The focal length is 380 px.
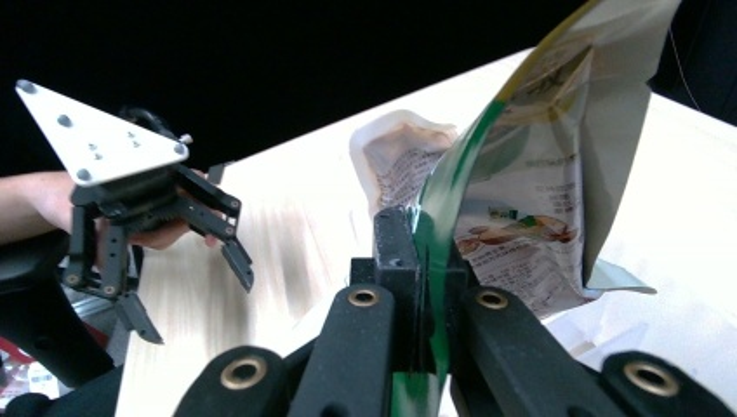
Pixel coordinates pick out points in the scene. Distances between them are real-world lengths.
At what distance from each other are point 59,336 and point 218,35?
50.8 cm

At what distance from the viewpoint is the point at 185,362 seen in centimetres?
31.1

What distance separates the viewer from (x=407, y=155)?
0.659ft

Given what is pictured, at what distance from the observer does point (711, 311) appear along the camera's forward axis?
0.815ft

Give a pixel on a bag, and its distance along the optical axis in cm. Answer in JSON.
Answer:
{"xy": [400, 157], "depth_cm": 20.0}

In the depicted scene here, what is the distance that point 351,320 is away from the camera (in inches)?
2.50

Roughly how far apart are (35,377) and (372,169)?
1283mm

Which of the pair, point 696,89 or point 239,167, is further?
point 696,89

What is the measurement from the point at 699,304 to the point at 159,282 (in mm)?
459

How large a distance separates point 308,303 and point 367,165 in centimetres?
17.3

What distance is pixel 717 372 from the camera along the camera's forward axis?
8.78 inches

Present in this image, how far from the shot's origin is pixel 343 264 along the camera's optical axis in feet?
1.137

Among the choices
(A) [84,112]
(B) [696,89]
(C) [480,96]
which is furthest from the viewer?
(B) [696,89]

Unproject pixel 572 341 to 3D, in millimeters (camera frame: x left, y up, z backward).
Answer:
(-139, -90, -254)

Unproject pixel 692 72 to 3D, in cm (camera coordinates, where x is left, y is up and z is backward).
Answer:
(-96.3, 40.5, -111.4)

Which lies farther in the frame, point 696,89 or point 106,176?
point 696,89

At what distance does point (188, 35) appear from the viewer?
639mm

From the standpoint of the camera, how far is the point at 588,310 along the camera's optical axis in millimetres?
268
